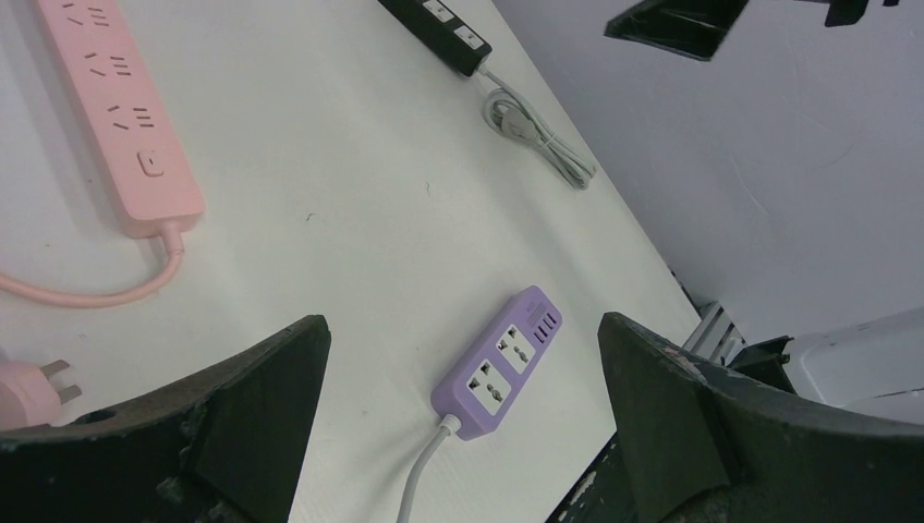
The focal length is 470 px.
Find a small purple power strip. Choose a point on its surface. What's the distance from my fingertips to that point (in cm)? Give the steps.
Where the fingertips would meet: at (463, 322), depth ≈ 14.9 cm
Small purple power strip: at (479, 387), depth ≈ 36.3 cm
Forward = object depth − fingertip depth = 36.3 − 14.9 = 21.4 cm
Right of the fingertips ≈ 1.0 cm
Down from the fingertips ≈ 7.7 cm
Straight-line distance = √(forward² + right² + down²) = √(21.4² + 1.0² + 7.7²) = 22.8 cm
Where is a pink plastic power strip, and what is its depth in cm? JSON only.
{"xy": [158, 202], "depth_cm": 28.5}
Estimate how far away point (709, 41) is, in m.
0.338
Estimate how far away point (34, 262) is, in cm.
25.8
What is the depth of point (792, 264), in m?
0.686
